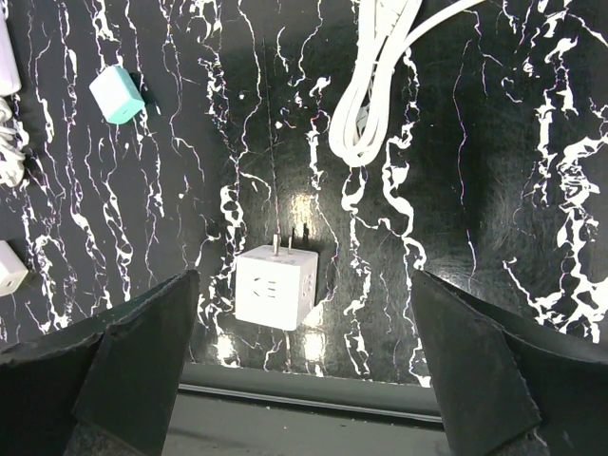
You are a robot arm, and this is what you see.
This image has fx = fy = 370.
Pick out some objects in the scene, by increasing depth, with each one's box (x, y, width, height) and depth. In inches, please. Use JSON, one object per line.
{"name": "white power adapter", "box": [236, 235, 82, 96], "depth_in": 12.5}
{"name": "white coiled cable", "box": [329, 0, 155, 167], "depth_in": 13.0}
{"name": "teal and white cube", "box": [89, 66, 55, 58], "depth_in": 15.1}
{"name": "white coiled cable", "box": [0, 97, 25, 90], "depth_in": 18.2}
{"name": "white plastic block", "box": [0, 241, 28, 55], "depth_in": 19.2}

